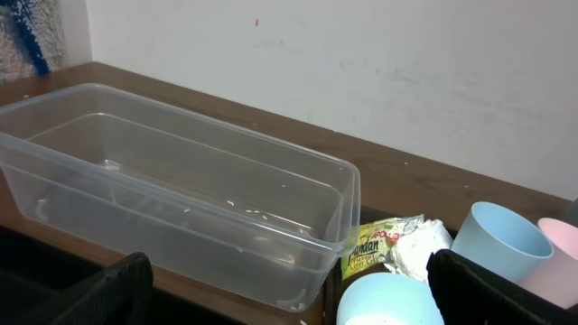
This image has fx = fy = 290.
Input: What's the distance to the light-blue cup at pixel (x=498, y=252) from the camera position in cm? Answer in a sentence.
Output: Measured from the camera, the light-blue cup at pixel (x=498, y=252) is 27.1 cm away.
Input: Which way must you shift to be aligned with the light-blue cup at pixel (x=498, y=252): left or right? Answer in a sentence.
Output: Measured against the claw, the light-blue cup at pixel (x=498, y=252) lies right.
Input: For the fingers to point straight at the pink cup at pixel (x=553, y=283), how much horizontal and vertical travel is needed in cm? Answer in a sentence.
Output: The in-plane displacement between the gripper axis and the pink cup at pixel (x=553, y=283) amounts to 26.3 cm to the right and 16.5 cm down.
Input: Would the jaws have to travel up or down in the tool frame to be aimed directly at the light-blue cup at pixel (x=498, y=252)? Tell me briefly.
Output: It's down.
